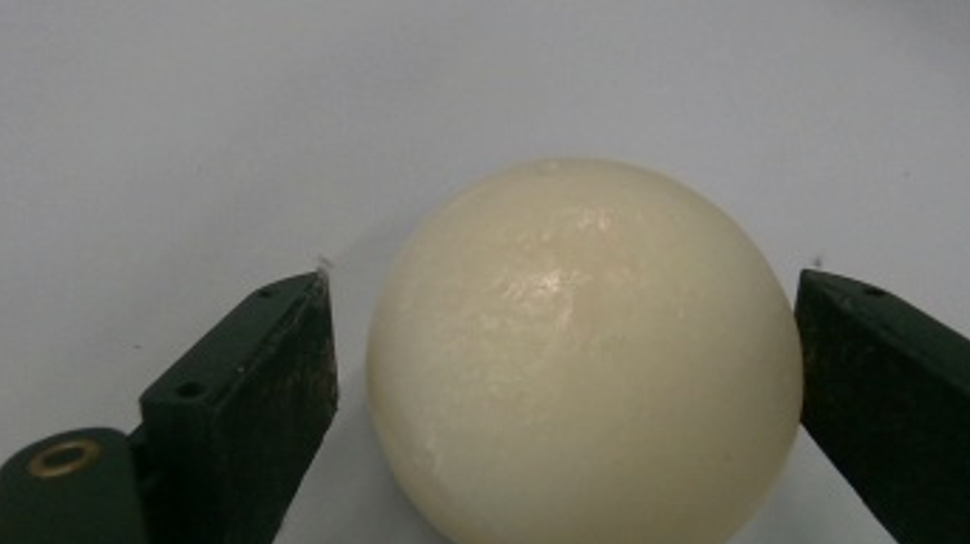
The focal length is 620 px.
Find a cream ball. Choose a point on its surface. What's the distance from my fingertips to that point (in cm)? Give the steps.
Where the fingertips would meet: at (549, 313), depth ~ 11.4 cm
Cream ball: at (585, 349), depth ~ 8.7 cm
Ahead = object depth - fingertip depth = 8.7 - 11.4 = -2.7 cm
Right of the fingertips ~ 0.3 cm
Down from the fingertips ~ 0.4 cm
Distance = sqrt(ahead**2 + right**2 + down**2) = sqrt((-2.7)**2 + 0.3**2 + 0.4**2) = 2.7 cm
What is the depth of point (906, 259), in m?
0.135
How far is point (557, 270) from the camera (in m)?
0.093
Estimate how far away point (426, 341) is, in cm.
9.1
